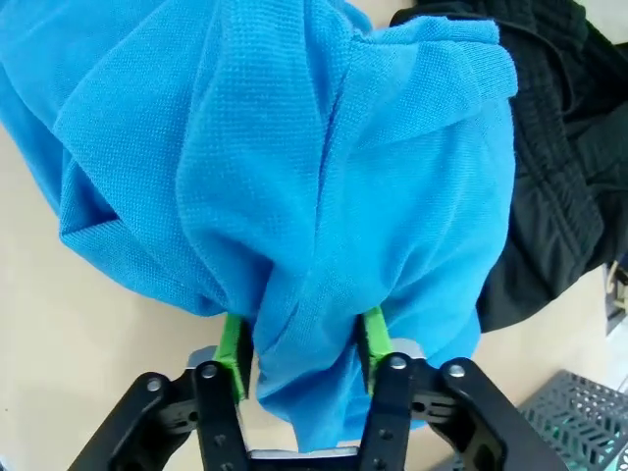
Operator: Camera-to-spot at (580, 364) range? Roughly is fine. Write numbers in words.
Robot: Three hundred twelve millimetres
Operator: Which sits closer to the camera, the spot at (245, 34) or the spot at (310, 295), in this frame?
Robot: The spot at (245, 34)
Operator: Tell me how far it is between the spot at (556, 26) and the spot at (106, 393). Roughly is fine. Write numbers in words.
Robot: Three hundred ninety-five millimetres
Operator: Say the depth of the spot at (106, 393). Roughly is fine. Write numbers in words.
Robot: One hundred ninety-four millimetres
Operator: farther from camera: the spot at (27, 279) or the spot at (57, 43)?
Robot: The spot at (27, 279)
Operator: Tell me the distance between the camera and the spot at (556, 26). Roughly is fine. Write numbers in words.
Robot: One hundred seventy-three millimetres
